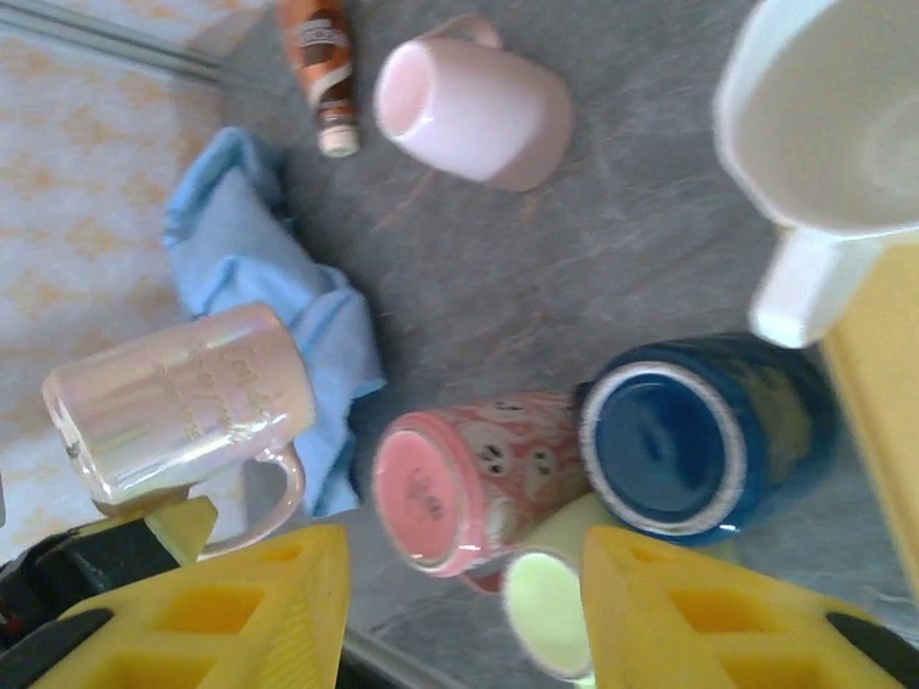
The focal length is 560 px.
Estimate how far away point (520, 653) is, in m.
0.398
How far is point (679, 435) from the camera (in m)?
0.222
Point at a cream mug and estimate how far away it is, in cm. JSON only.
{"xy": [158, 412], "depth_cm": 26.8}
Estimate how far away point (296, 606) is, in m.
0.066
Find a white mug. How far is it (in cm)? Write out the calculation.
Pixel: (480, 114)
Edges: (396, 48), (552, 169)
Apparent span = √((552 - 396)² + (169 - 48)²) = 197 px
Real span ≈ 11.7 cm
Depth = focal length · real span / apparent span = 560 · 11.7 / 197 = 33.3 cm
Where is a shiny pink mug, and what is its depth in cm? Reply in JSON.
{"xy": [470, 474], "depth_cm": 26.7}
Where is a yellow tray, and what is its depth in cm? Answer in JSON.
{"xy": [872, 348], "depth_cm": 23.9}
